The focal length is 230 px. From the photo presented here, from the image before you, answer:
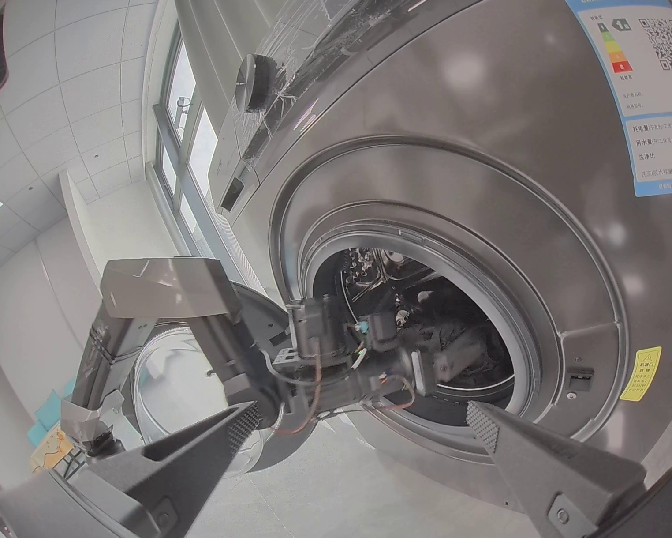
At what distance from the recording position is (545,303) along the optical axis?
11.2cm

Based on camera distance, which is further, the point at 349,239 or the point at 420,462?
the point at 420,462

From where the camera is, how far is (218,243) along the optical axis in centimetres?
238.4

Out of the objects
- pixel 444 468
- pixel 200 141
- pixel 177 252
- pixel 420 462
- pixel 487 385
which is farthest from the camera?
pixel 177 252

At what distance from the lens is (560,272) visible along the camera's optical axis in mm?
96

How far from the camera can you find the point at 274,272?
0.385m

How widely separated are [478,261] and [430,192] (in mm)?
57

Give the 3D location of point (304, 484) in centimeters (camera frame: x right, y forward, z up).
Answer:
(-11.7, 53.5, -66.4)

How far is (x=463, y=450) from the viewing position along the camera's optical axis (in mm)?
249

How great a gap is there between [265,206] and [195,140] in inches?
93.33

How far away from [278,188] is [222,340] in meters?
0.170

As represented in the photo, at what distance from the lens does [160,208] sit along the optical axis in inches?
114.51

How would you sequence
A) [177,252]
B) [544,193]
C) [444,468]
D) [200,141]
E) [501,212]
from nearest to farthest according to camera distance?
[544,193], [501,212], [444,468], [200,141], [177,252]

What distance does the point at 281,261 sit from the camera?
0.347 metres

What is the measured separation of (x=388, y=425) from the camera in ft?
1.255

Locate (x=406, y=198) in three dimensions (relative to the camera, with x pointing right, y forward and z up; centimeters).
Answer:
(4.9, 15.5, 5.0)

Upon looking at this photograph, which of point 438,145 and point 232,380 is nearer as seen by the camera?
point 438,145

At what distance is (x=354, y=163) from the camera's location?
0.551 ft

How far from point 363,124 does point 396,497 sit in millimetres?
723

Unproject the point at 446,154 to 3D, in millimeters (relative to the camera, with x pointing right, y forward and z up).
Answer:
(63, 117, 68)

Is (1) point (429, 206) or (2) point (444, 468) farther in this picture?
(2) point (444, 468)

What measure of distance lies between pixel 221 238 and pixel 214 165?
2.272 meters

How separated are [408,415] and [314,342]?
0.242 meters
